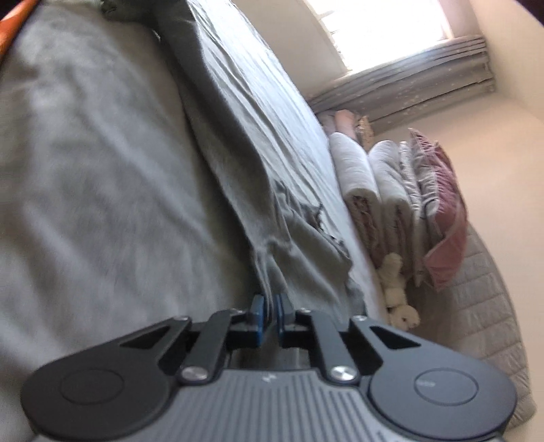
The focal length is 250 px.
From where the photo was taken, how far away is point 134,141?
4.65 inches

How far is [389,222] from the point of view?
0.856m

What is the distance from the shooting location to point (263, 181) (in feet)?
0.671

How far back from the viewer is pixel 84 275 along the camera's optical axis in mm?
75

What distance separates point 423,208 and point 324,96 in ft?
5.548

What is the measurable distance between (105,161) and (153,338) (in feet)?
0.269

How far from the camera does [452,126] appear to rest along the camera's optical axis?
1784 mm

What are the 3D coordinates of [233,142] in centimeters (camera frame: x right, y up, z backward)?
(-2.9, 7.8, -19.5)

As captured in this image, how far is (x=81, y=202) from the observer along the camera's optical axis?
0.081m

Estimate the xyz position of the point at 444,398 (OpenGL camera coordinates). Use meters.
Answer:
(0.045, -0.041, -0.043)

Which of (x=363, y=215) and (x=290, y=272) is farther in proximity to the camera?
(x=363, y=215)

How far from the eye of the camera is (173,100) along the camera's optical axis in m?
0.165

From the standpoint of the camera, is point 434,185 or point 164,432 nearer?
point 164,432

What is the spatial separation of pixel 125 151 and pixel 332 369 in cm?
13.2

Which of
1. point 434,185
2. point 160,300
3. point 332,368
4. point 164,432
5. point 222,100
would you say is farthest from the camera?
point 434,185

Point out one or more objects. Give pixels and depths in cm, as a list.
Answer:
- pink pillow (442, 211): 68.7 cm
- white plush toy (397, 292): 82.9 cm

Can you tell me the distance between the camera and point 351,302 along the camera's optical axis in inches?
15.37

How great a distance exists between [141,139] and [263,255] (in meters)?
0.112
